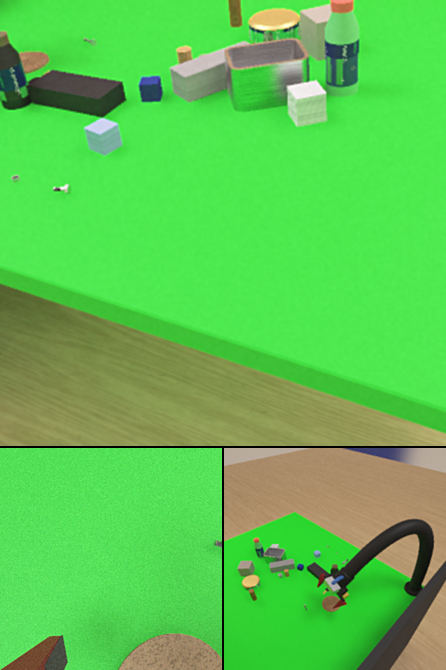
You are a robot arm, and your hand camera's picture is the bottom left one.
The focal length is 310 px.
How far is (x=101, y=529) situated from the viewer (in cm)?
23.5

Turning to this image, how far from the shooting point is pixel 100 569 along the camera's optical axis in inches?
9.02

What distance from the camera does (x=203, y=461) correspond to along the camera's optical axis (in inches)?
10.07

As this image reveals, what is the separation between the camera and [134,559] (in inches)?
9.17

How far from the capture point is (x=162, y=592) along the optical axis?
23.0cm

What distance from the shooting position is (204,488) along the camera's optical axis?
251 millimetres

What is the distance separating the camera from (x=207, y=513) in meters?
0.246

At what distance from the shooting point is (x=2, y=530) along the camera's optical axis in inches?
8.98

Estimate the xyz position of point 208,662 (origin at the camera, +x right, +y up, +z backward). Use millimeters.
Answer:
(71, -76, -219)

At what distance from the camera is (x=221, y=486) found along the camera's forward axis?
253mm
